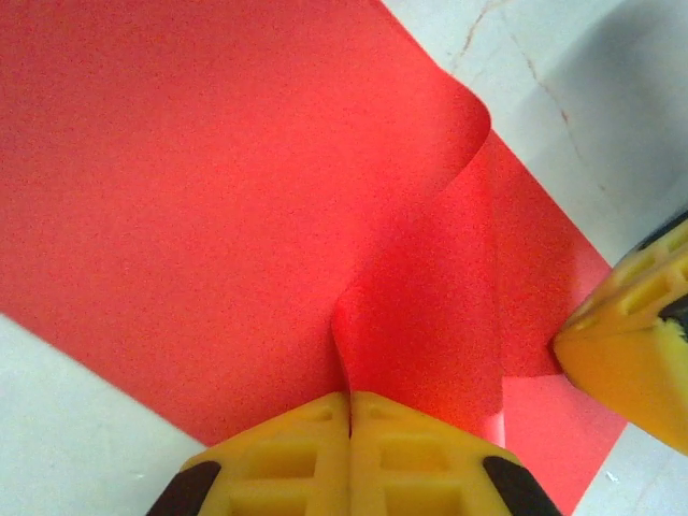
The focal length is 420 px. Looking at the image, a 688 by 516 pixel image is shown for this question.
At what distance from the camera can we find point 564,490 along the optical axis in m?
0.12

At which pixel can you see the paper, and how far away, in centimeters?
[214,194], 8.6 centimeters

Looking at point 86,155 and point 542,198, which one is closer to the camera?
point 86,155

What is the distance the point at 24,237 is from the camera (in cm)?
7.6

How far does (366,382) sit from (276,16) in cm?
8.2

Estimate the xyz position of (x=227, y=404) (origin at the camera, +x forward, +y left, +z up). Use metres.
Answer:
(0.088, 0.024, -0.031)

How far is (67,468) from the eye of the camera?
0.08 m

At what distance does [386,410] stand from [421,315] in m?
0.03

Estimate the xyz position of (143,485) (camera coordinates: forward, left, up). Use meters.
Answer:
(0.083, 0.040, -0.045)

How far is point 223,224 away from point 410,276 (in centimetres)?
4.3

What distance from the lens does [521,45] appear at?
0.11 m

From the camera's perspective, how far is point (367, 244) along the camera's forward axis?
97mm

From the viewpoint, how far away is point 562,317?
0.377 feet

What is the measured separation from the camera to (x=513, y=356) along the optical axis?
110 millimetres

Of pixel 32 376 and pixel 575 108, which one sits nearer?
pixel 32 376

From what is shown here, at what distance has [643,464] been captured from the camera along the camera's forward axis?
126 mm

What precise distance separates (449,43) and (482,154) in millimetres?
28

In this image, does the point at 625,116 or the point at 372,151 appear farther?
the point at 625,116
